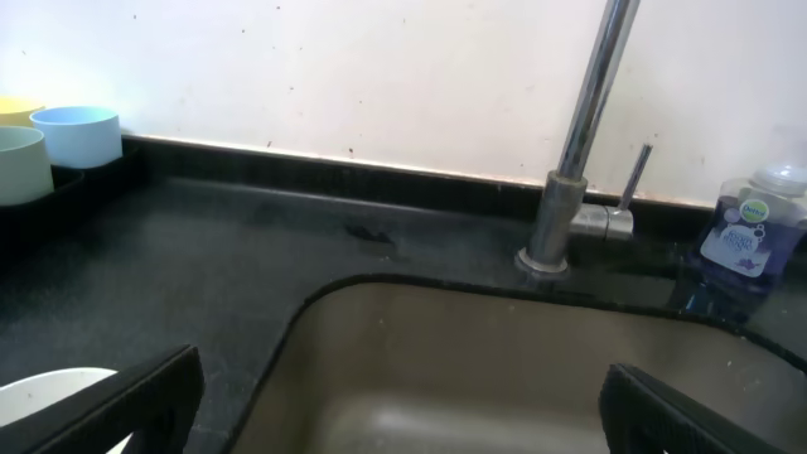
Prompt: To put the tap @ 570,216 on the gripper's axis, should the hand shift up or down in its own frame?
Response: Down

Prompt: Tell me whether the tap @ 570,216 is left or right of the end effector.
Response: Right

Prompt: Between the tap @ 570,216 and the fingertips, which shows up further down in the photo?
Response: The fingertips

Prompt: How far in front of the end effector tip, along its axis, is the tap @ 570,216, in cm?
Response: 28.1 centimeters

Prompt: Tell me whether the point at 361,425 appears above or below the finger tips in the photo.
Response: Below

